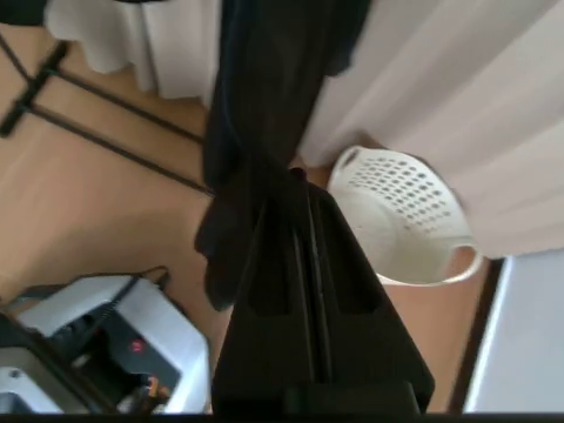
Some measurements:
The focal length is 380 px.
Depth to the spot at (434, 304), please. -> 143.9cm or so.
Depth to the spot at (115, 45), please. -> 127.0cm or so.
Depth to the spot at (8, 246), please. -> 118.4cm or so.
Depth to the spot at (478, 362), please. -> 133.0cm or so.
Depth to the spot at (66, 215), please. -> 124.9cm or so.
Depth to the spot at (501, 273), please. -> 142.6cm or so.
